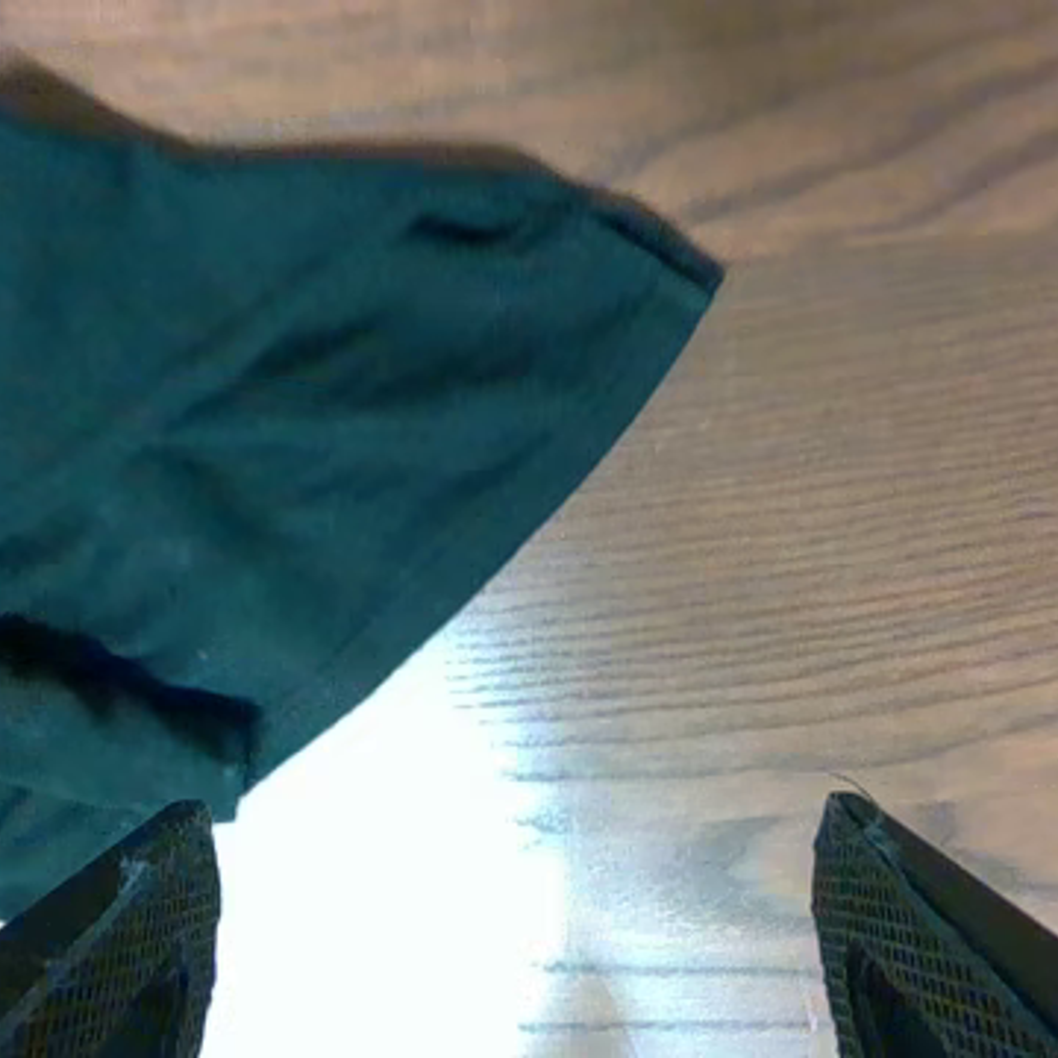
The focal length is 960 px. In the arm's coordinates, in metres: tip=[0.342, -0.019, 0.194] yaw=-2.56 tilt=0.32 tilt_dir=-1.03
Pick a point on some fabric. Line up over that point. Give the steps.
Fabric: pixel (83, 424)
Going straight down, the gripper lands at: (503, 561)
Error right in the image: about -0.130 m
Error up in the image: about 0.041 m
Image right, in the arm's axes = (cos(yaw), sin(yaw)) = (cos(-2.56), sin(-2.56)) = (-0.836, -0.549)
Image up, in the arm's axes = (-sin(yaw), cos(yaw)) = (0.549, -0.836)
Move = error right * image right + error up * image up = -0.130 * (-0.836, -0.549) + 0.041 * (0.549, -0.836) = (0.131, 0.037) m
Goal = tip + move = (0.342, -0.019) + (0.131, 0.037) = (0.473, 0.018) m
Length of the move = sqrt(0.131^2 + 0.037^2) = 0.136 m
Already lined up (within 0.02 m)? 0.136 >= 0.02, so no
